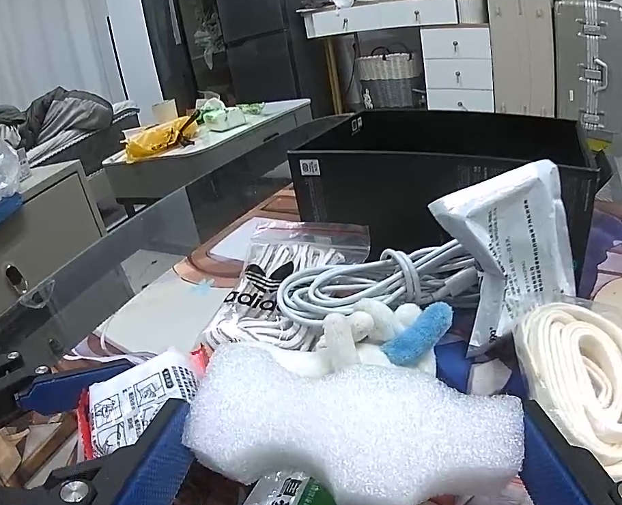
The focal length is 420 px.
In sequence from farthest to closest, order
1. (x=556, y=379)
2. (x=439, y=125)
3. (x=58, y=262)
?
(x=58, y=262) > (x=439, y=125) > (x=556, y=379)

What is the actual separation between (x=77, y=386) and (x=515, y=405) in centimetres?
17.5

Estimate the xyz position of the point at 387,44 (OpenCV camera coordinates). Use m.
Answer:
(0.442, -1.307, 2.358)

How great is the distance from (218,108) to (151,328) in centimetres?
113.2

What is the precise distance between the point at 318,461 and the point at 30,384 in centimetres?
14.4

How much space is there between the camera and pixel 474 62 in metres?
1.737

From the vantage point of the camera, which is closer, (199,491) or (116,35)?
(199,491)

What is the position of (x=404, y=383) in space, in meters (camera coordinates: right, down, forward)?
(0.024, 0.034, 0.104)

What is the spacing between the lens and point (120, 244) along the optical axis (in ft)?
1.375

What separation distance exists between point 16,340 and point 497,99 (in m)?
2.022

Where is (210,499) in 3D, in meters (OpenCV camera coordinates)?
(-0.041, 0.093, 0.138)

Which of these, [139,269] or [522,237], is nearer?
[522,237]

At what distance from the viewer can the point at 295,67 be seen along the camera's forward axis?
2219mm

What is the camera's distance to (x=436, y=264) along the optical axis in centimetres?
18.9

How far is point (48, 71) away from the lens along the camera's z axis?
103.10 inches

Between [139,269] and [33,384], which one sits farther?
[139,269]

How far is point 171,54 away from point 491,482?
3.218 meters

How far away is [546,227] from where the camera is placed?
170 mm

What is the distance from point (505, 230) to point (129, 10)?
3.448 metres

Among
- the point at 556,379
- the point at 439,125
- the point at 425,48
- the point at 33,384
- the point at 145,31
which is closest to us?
the point at 556,379

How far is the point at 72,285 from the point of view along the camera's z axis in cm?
36.6

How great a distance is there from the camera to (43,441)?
0.567ft

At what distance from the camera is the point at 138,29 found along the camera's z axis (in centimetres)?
269.3
